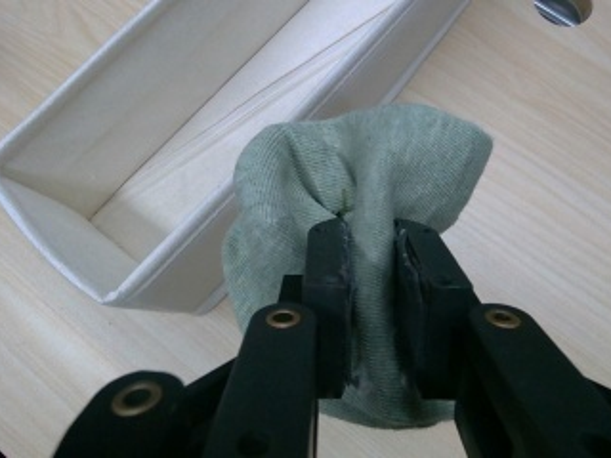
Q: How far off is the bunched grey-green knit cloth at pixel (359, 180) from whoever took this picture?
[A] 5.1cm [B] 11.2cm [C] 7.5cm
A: B
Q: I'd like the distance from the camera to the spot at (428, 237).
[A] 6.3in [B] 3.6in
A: B
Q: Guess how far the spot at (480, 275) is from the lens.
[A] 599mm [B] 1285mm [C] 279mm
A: C
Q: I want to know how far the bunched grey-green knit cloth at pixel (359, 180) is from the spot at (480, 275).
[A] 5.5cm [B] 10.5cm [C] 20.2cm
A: C
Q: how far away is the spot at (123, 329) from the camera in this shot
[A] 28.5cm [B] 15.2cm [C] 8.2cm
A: A
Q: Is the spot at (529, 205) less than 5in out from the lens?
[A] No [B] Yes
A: A
